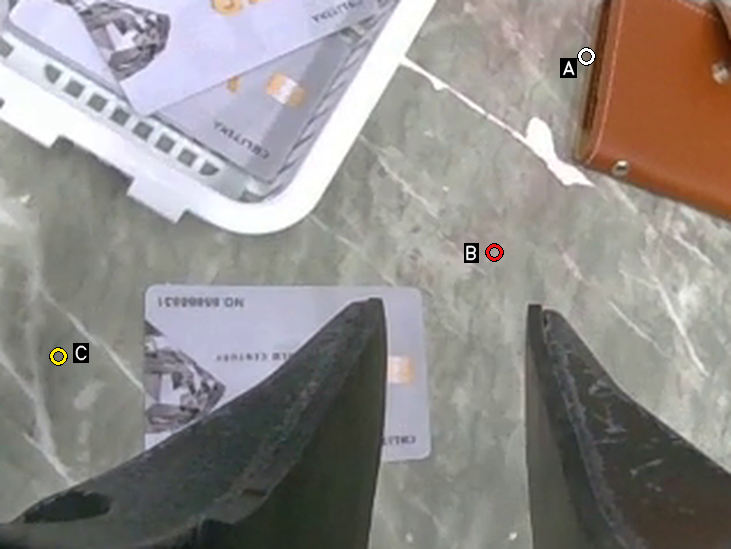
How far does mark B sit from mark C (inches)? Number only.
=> 5.5
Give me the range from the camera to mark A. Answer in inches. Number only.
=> 14.4
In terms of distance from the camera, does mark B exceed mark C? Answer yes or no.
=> Yes
